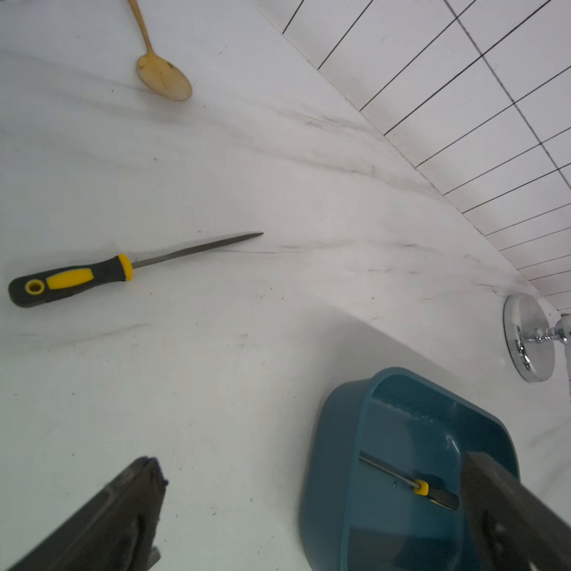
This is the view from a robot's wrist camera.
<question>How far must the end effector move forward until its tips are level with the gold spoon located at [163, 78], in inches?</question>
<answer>9.3</answer>
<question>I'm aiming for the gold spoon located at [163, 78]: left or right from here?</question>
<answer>left</answer>
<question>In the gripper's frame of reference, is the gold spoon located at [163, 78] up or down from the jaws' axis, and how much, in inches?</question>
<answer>4.4 up</answer>
